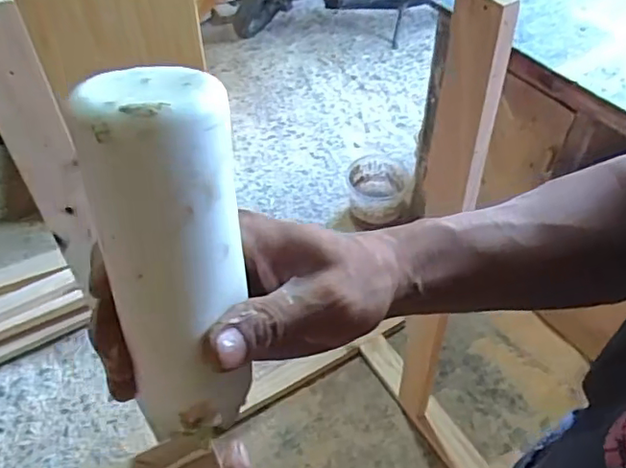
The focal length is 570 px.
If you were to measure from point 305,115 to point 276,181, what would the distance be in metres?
0.40

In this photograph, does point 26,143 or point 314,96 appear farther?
point 314,96

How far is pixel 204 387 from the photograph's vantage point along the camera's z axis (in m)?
0.24

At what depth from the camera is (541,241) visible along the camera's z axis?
0.35 meters

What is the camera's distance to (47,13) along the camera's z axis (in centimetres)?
144.3

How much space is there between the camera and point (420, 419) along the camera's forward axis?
1442 millimetres

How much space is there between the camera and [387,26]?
9.156 ft

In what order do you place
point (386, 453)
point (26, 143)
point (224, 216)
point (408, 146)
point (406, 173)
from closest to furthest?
point (224, 216)
point (26, 143)
point (386, 453)
point (406, 173)
point (408, 146)

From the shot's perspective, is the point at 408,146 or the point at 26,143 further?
the point at 408,146

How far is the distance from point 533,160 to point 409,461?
0.79 m

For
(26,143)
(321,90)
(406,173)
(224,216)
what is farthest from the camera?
(321,90)

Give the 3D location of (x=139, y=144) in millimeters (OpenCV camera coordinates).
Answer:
(-55, -28, 180)

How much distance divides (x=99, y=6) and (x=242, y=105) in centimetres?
91.3

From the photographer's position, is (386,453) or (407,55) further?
(407,55)

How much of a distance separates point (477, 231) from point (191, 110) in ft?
0.70

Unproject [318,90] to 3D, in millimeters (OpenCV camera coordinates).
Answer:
(23, -621, 2458)

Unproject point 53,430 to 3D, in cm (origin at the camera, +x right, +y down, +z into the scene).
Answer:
(-66.2, 50.1, 144.8)

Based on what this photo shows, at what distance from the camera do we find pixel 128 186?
0.19 meters

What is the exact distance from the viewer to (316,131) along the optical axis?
2.25m

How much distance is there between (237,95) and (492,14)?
1887 mm

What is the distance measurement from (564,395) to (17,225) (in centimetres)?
176.3

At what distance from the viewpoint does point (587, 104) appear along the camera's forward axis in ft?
3.58

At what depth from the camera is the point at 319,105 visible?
93.69 inches
